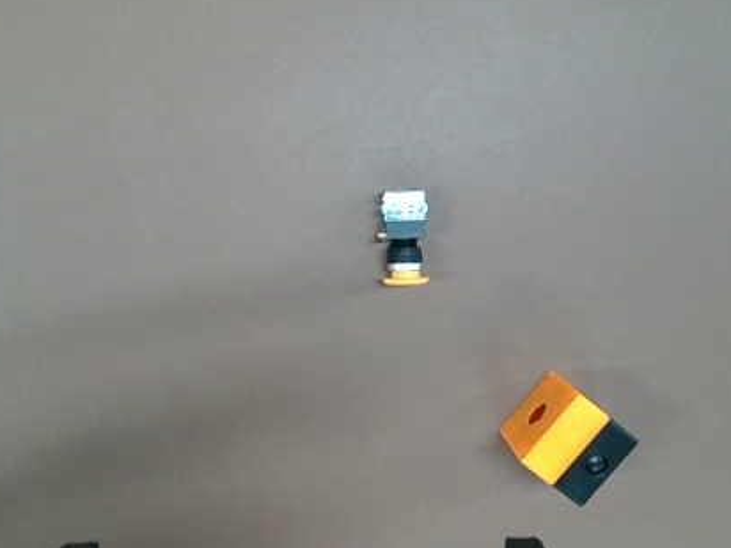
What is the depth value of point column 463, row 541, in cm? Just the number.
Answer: 62.3
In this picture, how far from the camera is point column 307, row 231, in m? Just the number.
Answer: 0.581
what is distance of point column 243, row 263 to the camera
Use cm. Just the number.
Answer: 58.1
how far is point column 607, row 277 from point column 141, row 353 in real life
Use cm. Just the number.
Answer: 40.8
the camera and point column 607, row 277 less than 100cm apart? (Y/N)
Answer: Y
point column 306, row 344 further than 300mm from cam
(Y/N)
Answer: Y
